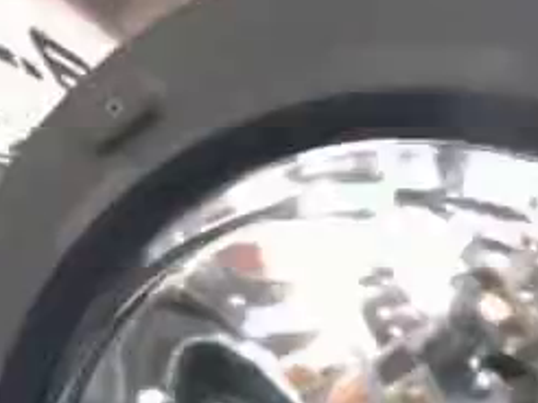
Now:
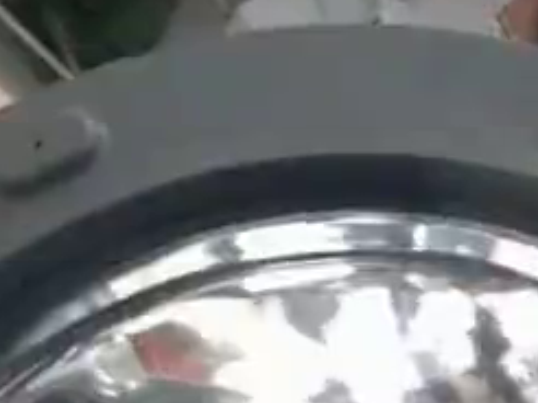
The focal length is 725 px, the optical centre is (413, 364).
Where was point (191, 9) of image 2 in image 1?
out of view
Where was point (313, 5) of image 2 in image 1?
out of view
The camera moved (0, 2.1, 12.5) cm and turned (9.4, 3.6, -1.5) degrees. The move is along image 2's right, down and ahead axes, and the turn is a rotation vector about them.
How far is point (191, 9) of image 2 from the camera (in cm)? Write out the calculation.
Match in image 1: out of view, so can't triangulate
Estimated depth ≈ 507.4 cm
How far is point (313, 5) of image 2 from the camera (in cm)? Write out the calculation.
Match in image 1: out of view, so can't triangulate
Estimated depth ≈ 514.3 cm
